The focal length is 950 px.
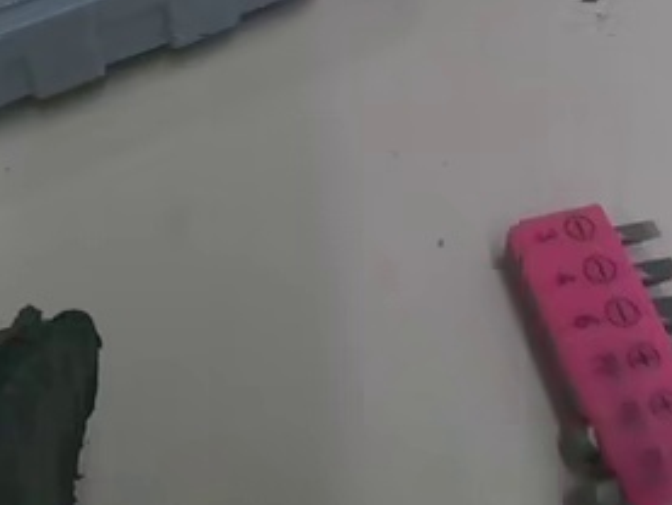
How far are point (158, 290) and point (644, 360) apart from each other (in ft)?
0.239

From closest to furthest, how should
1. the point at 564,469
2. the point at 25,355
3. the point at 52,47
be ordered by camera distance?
the point at 25,355 < the point at 564,469 < the point at 52,47

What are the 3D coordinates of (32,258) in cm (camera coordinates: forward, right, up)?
(15.2, -4.8, -0.1)

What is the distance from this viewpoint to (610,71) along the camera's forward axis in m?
0.173

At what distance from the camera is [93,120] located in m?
0.167

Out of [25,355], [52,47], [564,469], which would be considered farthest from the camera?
[52,47]

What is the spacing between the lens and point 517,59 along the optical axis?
0.573ft

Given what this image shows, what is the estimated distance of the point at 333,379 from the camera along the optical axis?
139 millimetres

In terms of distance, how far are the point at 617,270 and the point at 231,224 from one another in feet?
0.200

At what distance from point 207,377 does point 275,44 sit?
2.66 inches

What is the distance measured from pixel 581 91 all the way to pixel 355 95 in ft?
0.134

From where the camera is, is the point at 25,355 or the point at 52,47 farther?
the point at 52,47

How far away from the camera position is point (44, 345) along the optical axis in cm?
8.9

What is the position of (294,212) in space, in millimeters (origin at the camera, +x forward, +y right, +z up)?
(156, -6, 7)

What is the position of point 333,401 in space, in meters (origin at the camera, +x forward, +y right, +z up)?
(0.138, 0.000, -0.021)

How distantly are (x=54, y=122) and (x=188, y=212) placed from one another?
0.031m

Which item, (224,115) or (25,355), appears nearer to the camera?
(25,355)

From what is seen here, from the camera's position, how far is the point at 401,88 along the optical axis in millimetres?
171

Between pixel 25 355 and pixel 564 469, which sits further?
pixel 564 469

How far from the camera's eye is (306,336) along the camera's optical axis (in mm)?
144

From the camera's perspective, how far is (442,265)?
15.0cm

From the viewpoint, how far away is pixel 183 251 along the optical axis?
0.501 ft

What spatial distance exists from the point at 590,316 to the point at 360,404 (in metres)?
0.035
